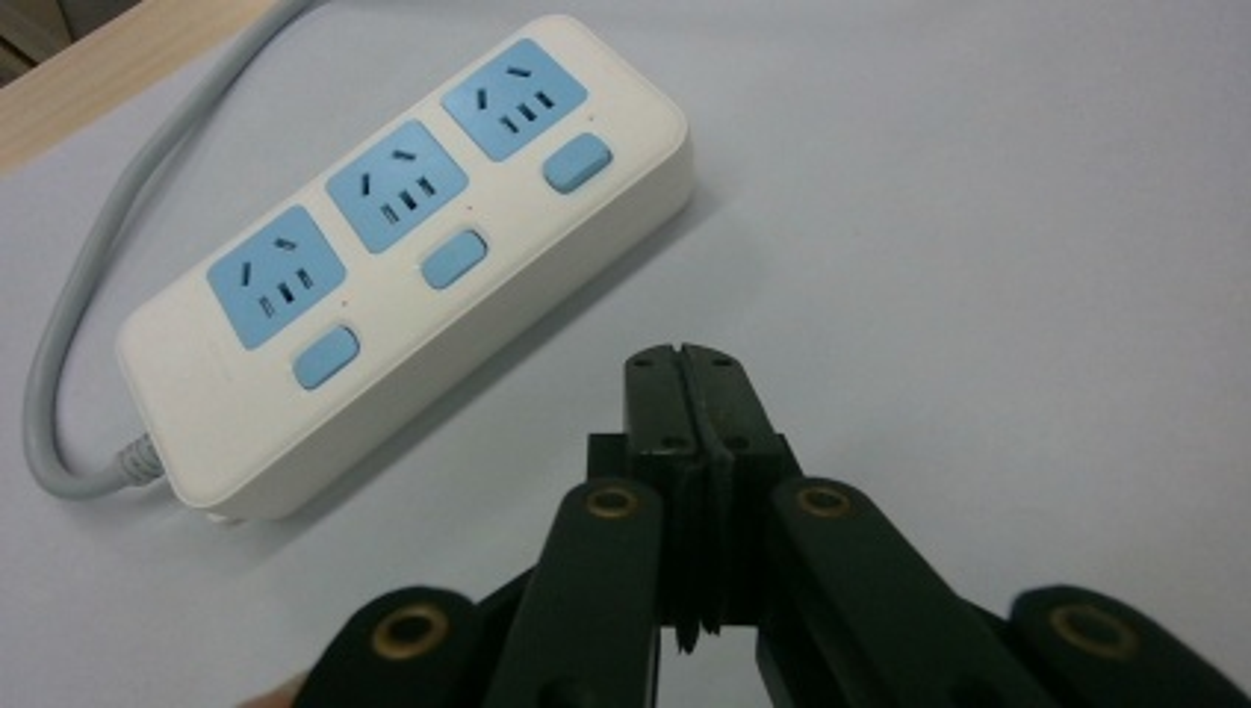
**Question:** Tell me how wide the power strip @ (x=328, y=323) is.
**Answer:** 73 mm

**Question:** Looking at this picture, how long is the power strip @ (x=328, y=323)?
**Answer:** 163 mm

**Question:** Any idea how far the blue switch @ (x=579, y=160) is from the power strip @ (x=328, y=323)?
**Answer:** 80 mm

